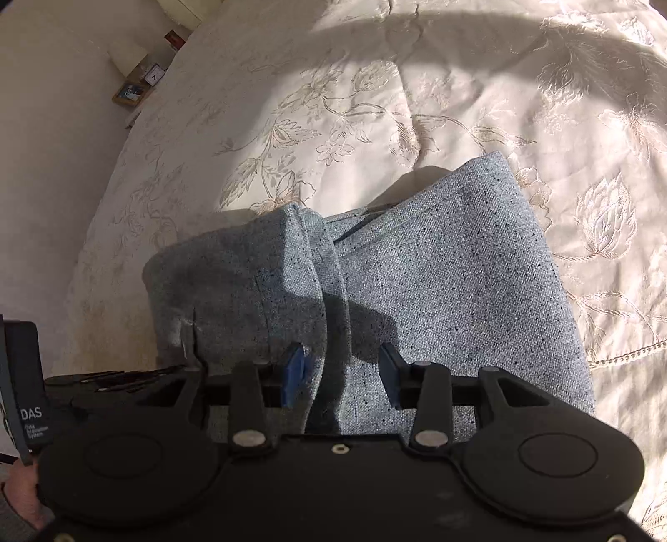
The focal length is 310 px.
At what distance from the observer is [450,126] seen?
219 mm

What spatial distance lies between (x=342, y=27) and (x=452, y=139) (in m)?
0.331

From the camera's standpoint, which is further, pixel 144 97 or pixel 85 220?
pixel 144 97

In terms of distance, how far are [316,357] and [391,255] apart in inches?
2.96

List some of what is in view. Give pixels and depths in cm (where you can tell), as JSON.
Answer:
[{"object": "bedside table", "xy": [134, 115]}, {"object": "cream bedspread", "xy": [417, 104], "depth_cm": 23.9}, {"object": "pants", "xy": [438, 292], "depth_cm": 17.1}]

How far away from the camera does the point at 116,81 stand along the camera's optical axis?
4.163 ft

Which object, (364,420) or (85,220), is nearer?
(364,420)

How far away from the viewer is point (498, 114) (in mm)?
202

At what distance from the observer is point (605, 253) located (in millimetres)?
142

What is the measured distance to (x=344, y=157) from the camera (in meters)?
0.253

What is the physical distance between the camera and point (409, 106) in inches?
9.54

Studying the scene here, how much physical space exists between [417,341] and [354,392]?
1.86 inches

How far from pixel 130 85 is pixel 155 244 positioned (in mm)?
1780

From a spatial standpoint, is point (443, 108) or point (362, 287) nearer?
point (362, 287)

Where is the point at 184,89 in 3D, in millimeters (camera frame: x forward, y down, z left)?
(642, -499, 424)

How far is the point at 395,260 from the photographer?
0.611 ft

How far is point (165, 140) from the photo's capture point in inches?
20.26

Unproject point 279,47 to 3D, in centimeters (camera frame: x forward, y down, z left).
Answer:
(44.2, -41.2, 11.4)
